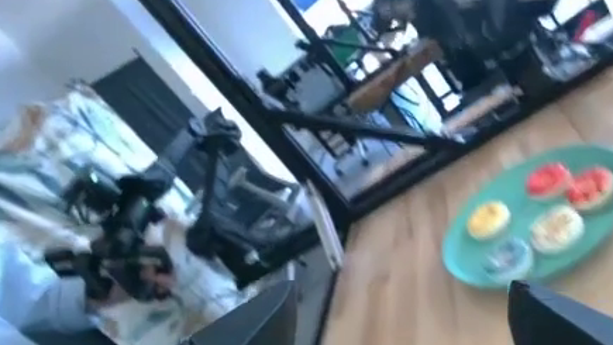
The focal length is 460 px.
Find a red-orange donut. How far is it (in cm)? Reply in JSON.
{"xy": [589, 193], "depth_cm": 42.3}
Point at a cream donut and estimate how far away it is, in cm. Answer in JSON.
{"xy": [558, 228], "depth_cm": 40.9}
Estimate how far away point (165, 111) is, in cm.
347.4
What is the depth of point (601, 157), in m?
0.449
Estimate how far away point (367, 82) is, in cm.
169.1
